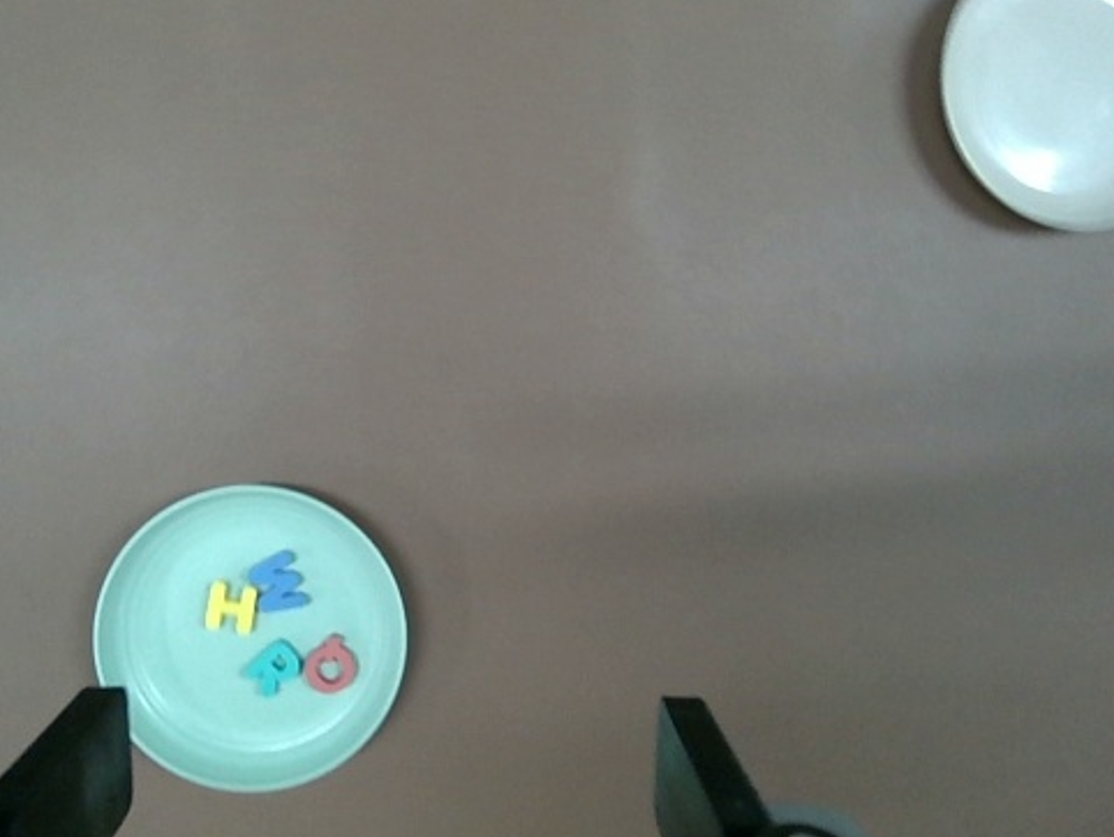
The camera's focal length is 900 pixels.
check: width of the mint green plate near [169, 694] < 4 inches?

No

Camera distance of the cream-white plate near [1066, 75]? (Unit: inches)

Around 23.9 inches

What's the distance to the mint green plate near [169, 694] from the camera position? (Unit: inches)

Around 23.0 inches

